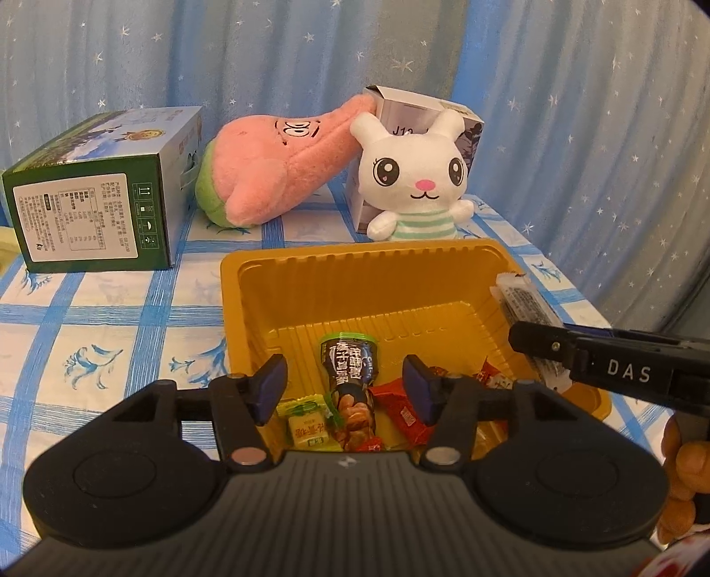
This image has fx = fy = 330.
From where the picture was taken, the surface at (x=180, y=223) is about 35.0 cm away.
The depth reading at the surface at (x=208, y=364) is 24.2 cm.
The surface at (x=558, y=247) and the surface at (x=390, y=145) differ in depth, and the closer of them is the surface at (x=390, y=145).
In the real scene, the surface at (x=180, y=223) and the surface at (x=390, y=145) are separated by 25.2 cm, point to point.
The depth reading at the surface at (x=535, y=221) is 68.1 cm.
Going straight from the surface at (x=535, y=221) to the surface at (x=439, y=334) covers 55.3 cm.
